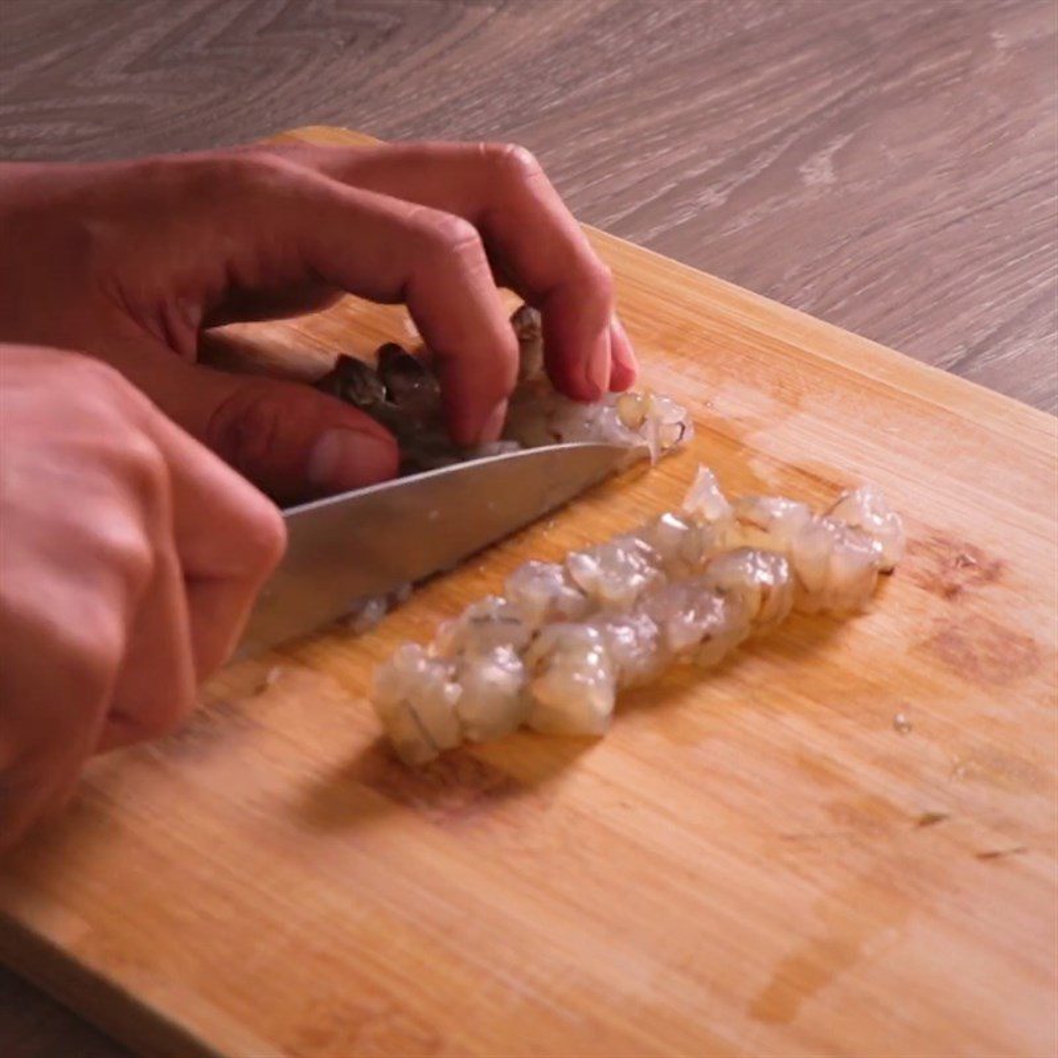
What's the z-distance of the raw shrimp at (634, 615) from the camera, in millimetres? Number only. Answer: 551
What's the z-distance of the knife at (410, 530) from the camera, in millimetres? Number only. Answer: 560
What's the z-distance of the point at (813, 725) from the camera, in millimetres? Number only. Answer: 540
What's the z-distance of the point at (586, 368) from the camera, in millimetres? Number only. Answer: 602
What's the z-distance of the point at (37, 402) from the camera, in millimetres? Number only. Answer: 462
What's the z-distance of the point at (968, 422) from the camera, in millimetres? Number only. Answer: 621
